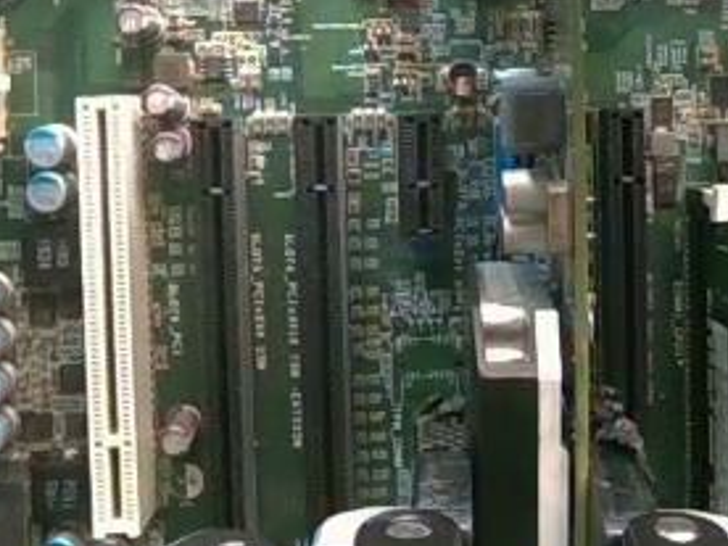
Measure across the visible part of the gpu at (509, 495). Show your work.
Real span: about 1.1 cm
Opposite edges: (473, 495), (565, 495)
Apparent span = 565 - 473 = 92 px
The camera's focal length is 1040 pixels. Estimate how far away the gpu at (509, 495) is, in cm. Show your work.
Distance from the camera = focal length * real span / apparent span = 1040 * 1.1 / 92 = 12.4 cm
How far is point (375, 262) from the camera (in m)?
0.216
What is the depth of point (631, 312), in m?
0.215
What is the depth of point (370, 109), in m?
0.215
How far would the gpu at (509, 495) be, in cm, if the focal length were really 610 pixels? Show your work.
Distance from the camera = focal length * real span / apparent span = 610 * 1.1 / 92 = 7.3 cm
